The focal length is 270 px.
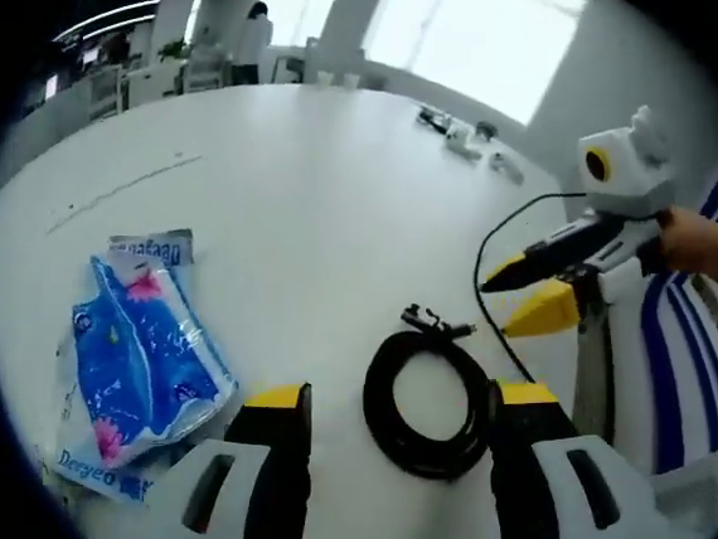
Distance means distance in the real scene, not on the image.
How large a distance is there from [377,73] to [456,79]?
0.758 metres

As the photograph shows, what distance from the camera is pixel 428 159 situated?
1.783ft

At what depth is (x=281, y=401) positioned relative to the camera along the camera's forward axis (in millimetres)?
91

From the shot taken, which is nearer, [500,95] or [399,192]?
[399,192]

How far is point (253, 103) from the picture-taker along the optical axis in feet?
1.930

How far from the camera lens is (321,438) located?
13.7 centimetres

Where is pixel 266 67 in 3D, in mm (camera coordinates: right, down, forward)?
(-1105, -2201, 2191)

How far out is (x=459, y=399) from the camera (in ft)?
0.571

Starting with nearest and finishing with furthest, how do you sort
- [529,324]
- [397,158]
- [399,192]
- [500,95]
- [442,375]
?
1. [529,324]
2. [442,375]
3. [399,192]
4. [397,158]
5. [500,95]

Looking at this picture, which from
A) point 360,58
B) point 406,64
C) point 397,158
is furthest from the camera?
point 406,64

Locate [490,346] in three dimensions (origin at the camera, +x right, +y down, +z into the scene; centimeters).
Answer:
(12.0, 7.2, 21.7)

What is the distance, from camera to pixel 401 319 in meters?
0.218

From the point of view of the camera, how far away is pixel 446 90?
1759 millimetres

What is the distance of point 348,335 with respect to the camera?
7.71 inches

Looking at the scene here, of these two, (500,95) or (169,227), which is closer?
(169,227)

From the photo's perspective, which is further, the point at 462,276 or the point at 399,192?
the point at 399,192

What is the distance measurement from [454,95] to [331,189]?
2.093 meters

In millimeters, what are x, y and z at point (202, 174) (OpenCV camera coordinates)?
(-215, -126, 298)

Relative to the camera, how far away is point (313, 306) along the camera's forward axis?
0.677 ft

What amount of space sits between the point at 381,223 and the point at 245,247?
157 mm

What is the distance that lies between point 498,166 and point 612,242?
2.319 ft

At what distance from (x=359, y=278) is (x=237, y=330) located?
0.115 metres

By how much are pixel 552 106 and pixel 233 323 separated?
7.526 ft
